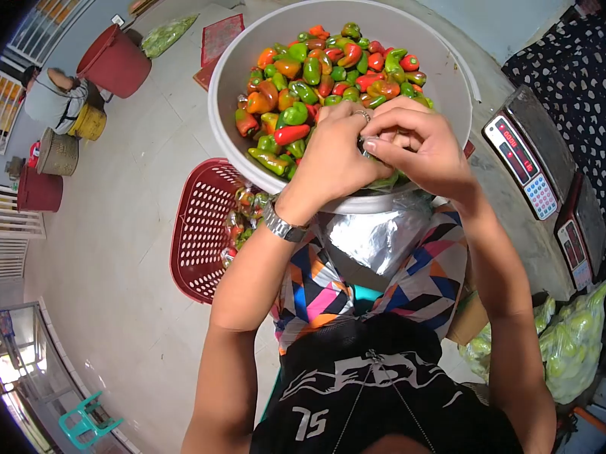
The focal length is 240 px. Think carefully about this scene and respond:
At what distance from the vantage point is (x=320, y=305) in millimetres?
465

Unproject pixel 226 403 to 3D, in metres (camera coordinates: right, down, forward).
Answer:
(-0.087, 0.191, 0.191)

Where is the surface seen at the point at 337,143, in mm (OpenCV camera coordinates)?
(37, -91, 243)

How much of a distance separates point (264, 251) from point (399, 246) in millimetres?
373

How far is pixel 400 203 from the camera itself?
0.506 meters

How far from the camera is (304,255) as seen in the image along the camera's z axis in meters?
0.497

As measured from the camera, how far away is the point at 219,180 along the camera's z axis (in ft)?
2.547

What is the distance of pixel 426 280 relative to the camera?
0.445 metres

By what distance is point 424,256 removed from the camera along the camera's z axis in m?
0.474

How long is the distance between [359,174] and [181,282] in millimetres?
646

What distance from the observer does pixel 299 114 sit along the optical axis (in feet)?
1.354

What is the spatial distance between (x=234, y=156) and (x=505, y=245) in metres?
0.441

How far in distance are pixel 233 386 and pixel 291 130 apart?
429 mm

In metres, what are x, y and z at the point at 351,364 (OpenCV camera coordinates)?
(0.068, 0.202, 0.295)

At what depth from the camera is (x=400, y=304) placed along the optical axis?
0.463 meters

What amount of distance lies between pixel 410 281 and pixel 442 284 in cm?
7.5

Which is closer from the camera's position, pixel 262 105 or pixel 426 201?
pixel 262 105

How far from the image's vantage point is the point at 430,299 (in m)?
0.423

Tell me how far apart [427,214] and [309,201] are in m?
0.379
